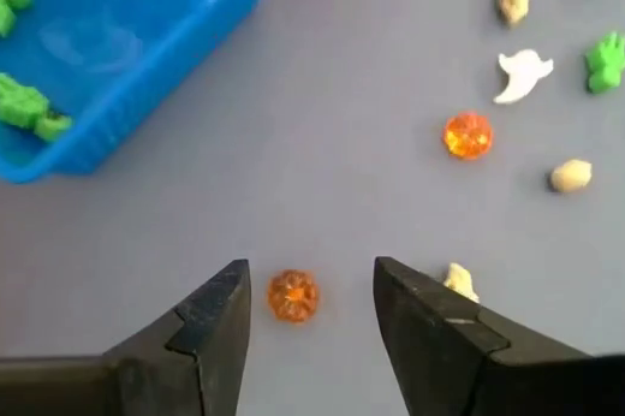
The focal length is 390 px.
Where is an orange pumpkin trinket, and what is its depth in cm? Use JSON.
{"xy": [293, 295], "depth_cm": 16.7}
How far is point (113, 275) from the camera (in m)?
0.17
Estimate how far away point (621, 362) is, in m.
0.04
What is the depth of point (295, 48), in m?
0.20
